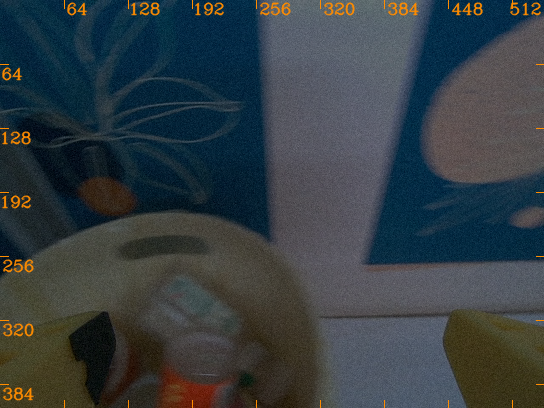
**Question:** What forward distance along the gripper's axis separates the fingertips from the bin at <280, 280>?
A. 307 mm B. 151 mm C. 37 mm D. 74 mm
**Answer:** B

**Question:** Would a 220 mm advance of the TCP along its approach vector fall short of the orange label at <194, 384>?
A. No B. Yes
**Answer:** A

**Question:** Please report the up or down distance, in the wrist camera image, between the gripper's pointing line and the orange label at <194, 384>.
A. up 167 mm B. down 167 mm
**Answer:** B

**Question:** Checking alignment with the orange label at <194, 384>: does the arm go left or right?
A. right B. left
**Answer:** B

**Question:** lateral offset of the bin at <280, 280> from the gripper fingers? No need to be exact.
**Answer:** right 4 mm

